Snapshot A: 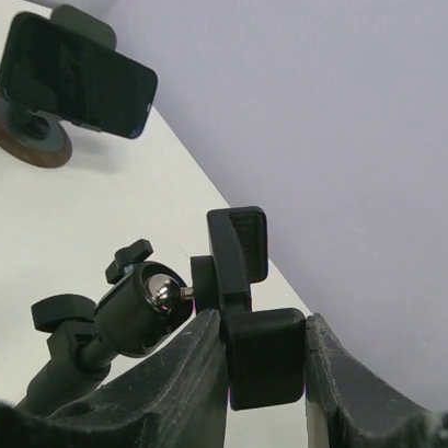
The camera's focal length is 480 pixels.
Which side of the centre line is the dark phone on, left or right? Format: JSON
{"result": "left"}

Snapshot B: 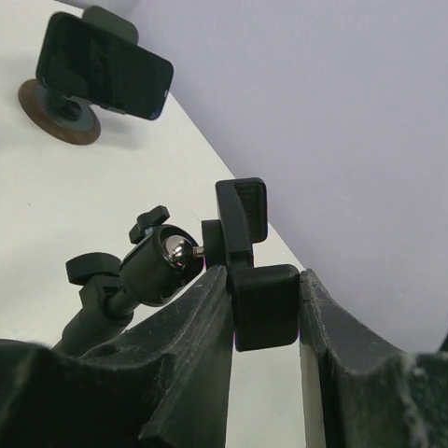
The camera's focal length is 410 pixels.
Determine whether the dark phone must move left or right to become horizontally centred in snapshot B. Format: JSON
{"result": "right"}

